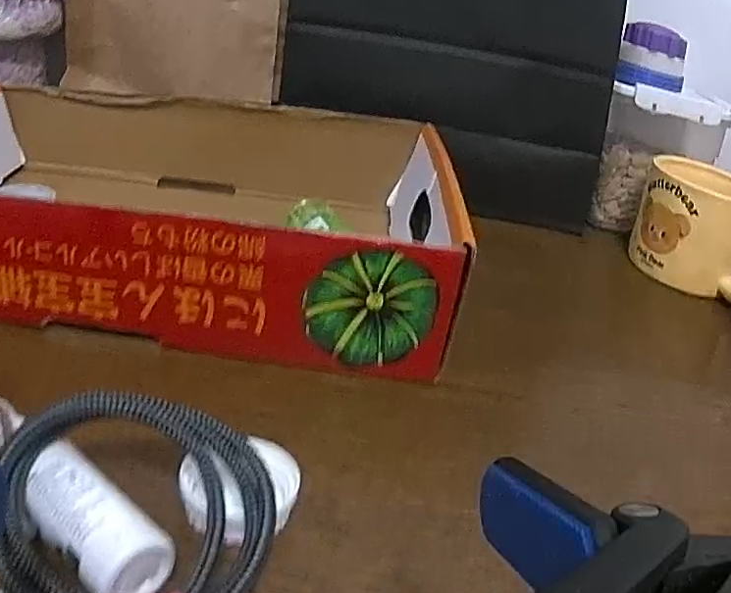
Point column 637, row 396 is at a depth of 37 cm.
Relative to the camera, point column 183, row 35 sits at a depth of 57 cm.
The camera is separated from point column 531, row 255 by 51 cm.
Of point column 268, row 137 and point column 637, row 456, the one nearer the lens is point column 637, row 456.
